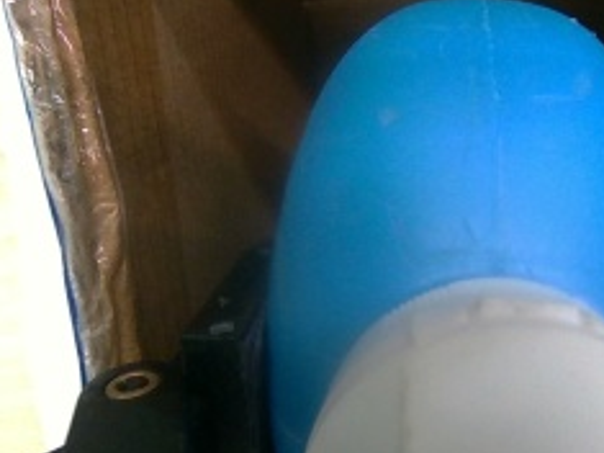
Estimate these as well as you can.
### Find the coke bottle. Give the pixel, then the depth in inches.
Coke bottle not visible.

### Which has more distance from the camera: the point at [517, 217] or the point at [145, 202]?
The point at [145, 202].

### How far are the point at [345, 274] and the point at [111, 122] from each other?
1.5 in.

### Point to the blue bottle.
[476, 163]

